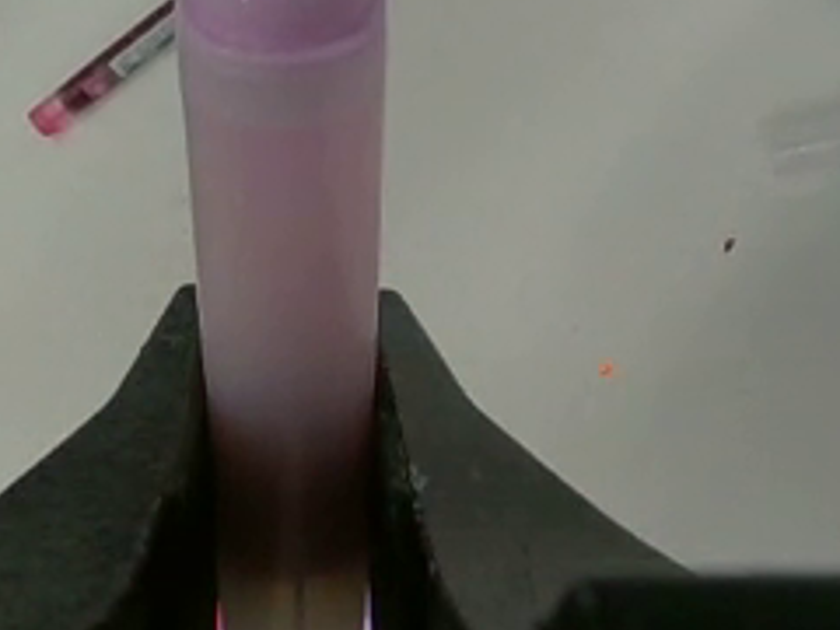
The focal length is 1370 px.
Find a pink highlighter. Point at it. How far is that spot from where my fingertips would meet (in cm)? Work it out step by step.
Where the fingertips would meet: pixel (294, 328), depth: about 14.9 cm
Pink highlighter: pixel (285, 1), depth: about 8.7 cm
Ahead = object depth - fingertip depth = 8.7 - 14.9 = -6.2 cm
Right of the fingertips: about 0.0 cm
Down from the fingertips: about -2.9 cm
Total distance = sqrt(ahead^2 + right^2 + down^2) = sqrt((-6.2)^2 + 0.0^2 + (-2.9)^2) = 6.8 cm
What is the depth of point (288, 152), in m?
0.093
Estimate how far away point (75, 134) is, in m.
0.397
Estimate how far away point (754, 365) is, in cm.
29.9
